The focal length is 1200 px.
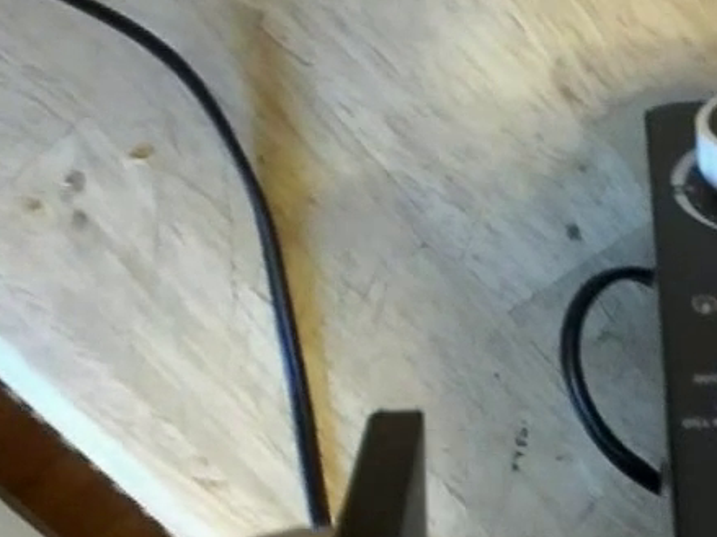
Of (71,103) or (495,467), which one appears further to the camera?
(495,467)

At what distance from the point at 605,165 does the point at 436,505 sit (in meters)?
0.151

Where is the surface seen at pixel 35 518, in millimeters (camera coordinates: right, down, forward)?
(-430, 339, 1688)

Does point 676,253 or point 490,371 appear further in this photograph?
point 490,371

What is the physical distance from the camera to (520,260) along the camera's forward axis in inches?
15.51

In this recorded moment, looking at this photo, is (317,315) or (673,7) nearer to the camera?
(673,7)

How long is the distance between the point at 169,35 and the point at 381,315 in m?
0.115

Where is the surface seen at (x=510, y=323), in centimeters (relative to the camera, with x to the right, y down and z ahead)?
(5.2, 1.9, 40.6)

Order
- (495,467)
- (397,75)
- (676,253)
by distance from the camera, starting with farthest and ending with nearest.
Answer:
(495,467), (397,75), (676,253)

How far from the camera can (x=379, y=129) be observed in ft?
1.254

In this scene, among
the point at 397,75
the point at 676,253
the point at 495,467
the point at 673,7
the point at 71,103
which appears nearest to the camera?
the point at 676,253

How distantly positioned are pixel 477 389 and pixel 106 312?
5.21 inches

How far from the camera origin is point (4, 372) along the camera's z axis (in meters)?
0.458

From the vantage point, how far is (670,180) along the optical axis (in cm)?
30.0

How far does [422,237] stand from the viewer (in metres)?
0.397

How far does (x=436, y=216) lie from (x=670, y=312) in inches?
5.67

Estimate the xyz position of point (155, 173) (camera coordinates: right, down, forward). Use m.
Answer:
(-0.065, -0.031, 0.406)

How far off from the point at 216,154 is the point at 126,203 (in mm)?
38

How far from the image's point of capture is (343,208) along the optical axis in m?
0.398

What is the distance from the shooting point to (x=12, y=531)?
1670mm

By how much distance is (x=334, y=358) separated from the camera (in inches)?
16.82

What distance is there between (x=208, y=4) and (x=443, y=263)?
0.110m

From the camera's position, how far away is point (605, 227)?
1.253 feet
